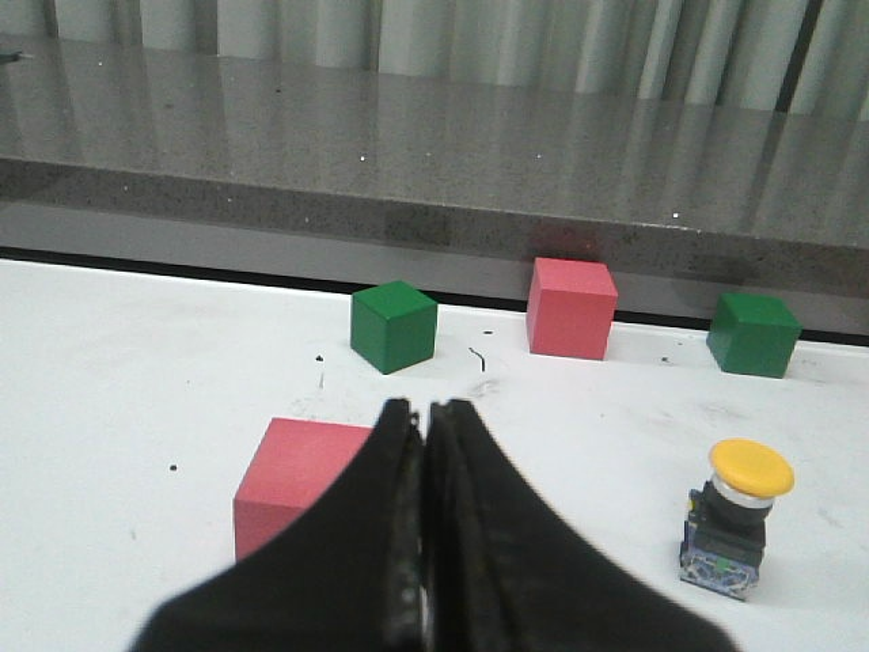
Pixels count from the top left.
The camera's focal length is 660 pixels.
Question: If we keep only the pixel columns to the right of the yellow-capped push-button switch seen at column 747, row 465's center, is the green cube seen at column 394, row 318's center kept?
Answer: no

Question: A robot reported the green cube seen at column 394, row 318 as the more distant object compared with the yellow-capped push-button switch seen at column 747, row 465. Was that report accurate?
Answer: yes

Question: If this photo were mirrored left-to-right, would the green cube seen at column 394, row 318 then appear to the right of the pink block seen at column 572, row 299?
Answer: yes

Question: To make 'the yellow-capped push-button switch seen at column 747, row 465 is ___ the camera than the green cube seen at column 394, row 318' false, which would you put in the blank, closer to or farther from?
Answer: farther from

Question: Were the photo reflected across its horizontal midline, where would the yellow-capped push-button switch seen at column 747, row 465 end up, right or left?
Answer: right

